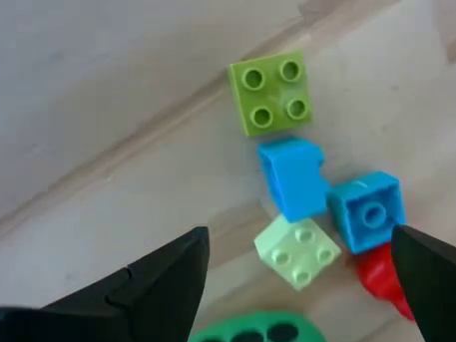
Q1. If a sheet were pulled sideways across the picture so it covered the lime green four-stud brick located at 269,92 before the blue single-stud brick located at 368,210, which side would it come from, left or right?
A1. left

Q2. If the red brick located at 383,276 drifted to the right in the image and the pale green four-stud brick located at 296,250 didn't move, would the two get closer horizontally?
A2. no

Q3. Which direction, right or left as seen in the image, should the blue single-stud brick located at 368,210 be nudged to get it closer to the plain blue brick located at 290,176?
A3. left

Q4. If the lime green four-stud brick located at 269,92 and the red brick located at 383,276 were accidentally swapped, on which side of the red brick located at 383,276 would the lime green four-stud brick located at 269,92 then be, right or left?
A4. right

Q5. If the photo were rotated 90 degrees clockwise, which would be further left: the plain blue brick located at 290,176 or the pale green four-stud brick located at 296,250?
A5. the pale green four-stud brick

